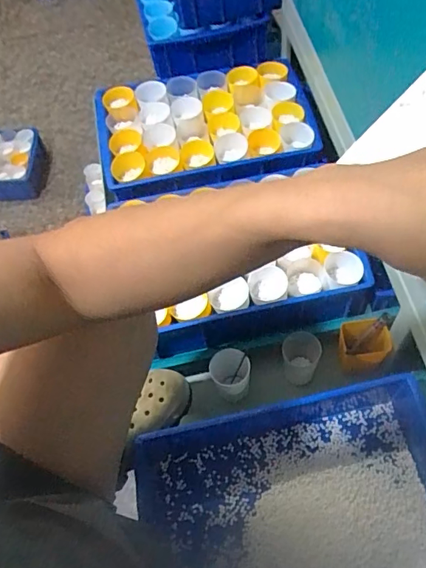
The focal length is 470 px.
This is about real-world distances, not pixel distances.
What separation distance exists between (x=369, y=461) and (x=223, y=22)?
916 millimetres

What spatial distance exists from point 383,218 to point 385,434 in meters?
0.556

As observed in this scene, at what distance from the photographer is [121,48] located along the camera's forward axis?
7.051ft

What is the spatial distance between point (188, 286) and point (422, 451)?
1.699ft

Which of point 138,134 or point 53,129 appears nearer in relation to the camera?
point 138,134

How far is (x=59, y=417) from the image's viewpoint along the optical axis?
1.342 feet

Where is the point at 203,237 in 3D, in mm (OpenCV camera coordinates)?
(-4, -25, 269)

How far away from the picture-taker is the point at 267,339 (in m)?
0.767

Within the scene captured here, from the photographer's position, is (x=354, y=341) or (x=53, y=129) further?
(x=53, y=129)

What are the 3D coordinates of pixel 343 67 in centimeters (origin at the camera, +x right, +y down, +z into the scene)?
(23.9, -38.7, 86.3)

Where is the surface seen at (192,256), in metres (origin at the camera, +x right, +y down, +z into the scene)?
(-0.011, -0.015, 0.281)

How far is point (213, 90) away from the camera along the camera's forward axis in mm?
956

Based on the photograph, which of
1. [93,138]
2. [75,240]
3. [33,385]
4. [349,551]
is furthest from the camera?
[93,138]

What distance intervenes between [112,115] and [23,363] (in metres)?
0.691

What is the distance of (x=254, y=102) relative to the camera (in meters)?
0.947

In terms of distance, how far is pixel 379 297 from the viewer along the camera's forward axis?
747 mm

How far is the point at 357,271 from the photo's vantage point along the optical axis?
764 millimetres

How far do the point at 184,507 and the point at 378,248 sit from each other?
1.847 feet

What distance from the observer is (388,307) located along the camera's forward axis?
756mm

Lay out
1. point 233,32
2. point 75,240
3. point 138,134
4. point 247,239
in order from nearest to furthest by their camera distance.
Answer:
1. point 247,239
2. point 75,240
3. point 138,134
4. point 233,32

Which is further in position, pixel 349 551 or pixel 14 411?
pixel 349 551

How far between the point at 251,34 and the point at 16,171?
101.9 cm

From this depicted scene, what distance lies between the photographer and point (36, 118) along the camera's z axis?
196.6cm
